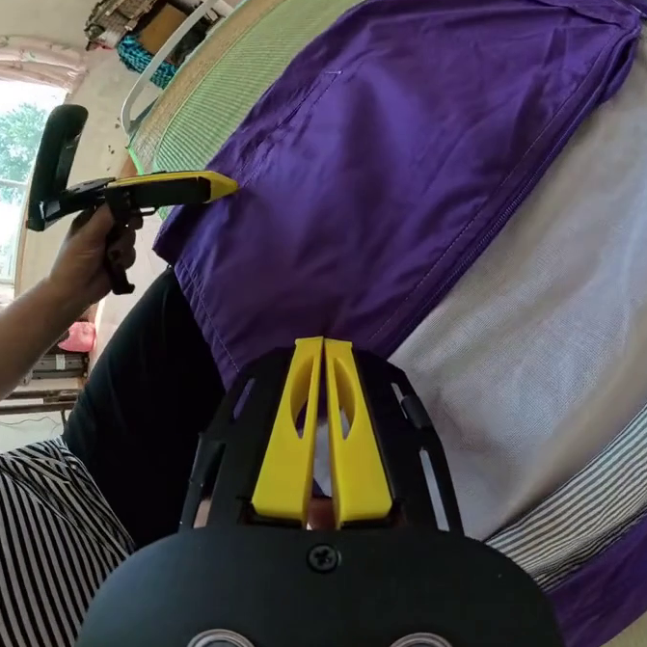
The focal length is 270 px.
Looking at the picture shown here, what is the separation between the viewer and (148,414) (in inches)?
10.65

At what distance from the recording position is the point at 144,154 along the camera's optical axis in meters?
0.494

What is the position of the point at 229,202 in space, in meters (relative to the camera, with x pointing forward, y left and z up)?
(0.259, 0.097, 0.127)

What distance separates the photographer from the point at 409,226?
161mm

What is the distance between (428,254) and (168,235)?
0.961ft

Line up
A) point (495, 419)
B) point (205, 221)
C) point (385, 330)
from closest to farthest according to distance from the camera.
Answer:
point (495, 419) → point (385, 330) → point (205, 221)

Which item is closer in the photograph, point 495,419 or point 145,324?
point 495,419

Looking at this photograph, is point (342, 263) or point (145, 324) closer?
point (342, 263)

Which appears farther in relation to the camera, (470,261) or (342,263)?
(342,263)

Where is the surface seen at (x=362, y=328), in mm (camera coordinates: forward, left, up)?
(167, -24, -3)

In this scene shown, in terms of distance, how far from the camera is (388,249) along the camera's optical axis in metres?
0.167

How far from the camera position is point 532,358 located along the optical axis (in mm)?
114

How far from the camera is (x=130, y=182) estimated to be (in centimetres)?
20.4

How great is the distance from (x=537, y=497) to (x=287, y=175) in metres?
0.296

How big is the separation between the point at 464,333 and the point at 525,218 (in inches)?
3.13

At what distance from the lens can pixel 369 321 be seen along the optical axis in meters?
0.166

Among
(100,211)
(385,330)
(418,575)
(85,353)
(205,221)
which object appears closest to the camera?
(418,575)

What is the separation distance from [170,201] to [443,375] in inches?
11.05

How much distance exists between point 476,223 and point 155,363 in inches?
13.15

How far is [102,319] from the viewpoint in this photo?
2388 mm

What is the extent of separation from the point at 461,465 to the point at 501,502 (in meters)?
0.034

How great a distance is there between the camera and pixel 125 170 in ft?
6.691

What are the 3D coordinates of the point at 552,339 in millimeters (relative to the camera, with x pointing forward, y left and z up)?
(109, -117, -6)
